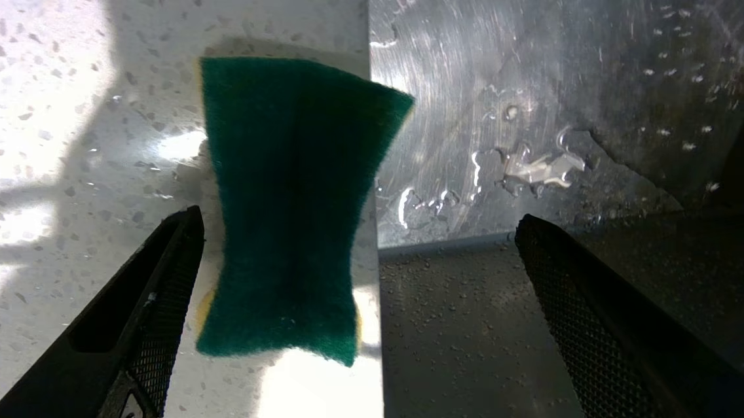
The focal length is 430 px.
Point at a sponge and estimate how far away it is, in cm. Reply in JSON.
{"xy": [304, 121], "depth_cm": 11.6}
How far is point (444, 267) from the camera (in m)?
0.38
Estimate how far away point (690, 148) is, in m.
0.37
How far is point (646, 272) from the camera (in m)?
0.36
